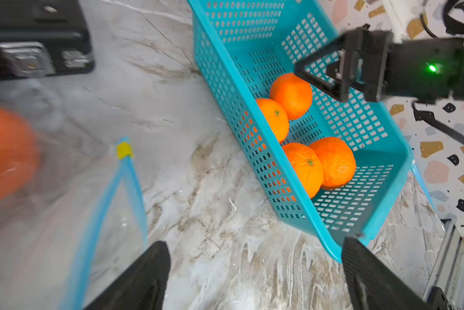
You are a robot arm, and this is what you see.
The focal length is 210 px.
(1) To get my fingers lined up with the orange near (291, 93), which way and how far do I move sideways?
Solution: 5.4 centimeters right
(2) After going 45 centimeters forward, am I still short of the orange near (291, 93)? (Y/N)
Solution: N
